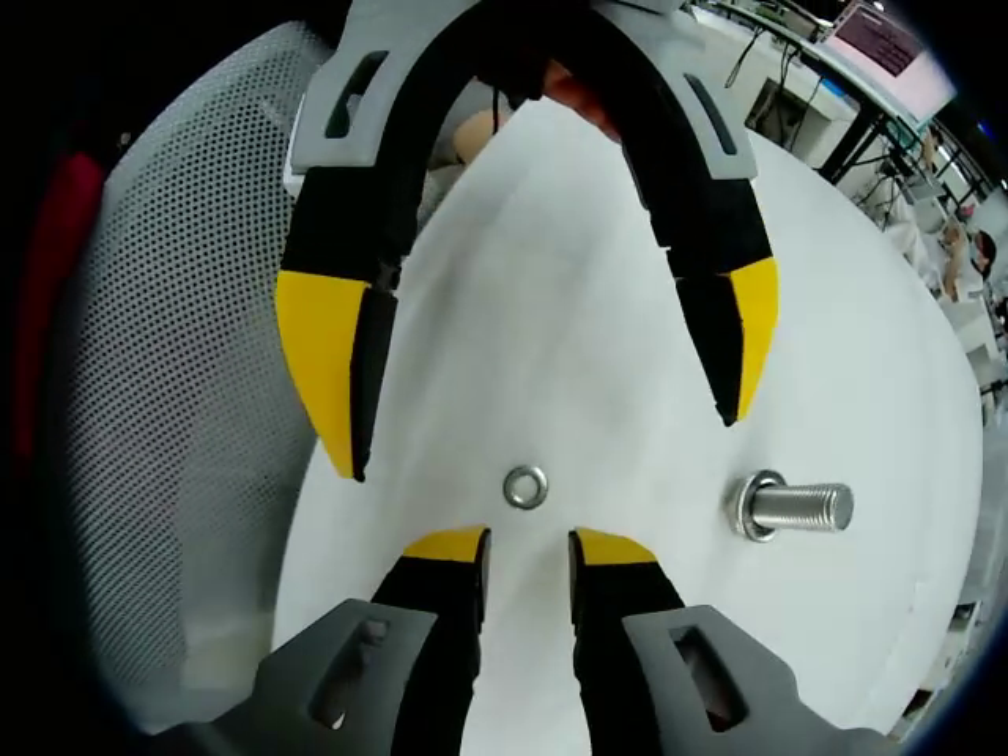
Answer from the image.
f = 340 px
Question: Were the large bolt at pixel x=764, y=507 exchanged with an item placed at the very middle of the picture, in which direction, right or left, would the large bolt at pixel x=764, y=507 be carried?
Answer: left

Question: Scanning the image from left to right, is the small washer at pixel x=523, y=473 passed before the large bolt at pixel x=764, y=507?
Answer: yes

